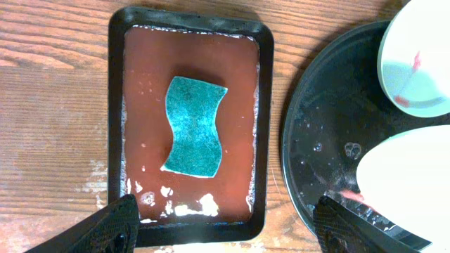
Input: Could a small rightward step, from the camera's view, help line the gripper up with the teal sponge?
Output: No
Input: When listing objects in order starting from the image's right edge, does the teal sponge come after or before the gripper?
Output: After
